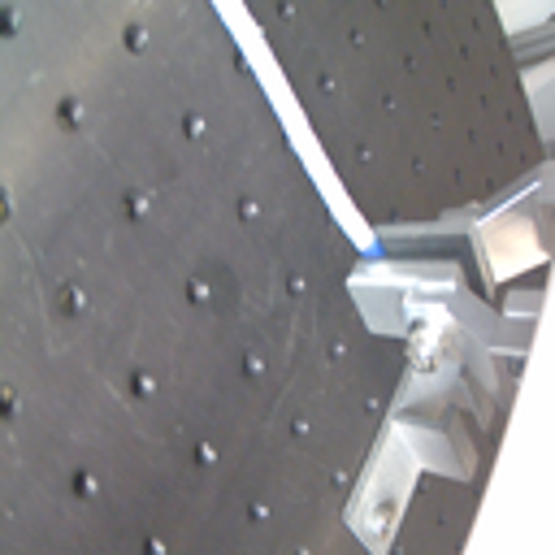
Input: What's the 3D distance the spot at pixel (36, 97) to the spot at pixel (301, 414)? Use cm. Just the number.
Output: 10.6
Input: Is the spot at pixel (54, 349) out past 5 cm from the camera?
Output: yes
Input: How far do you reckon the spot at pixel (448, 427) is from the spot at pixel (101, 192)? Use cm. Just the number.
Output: 12.7
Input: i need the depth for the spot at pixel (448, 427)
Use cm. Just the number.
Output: 15.1
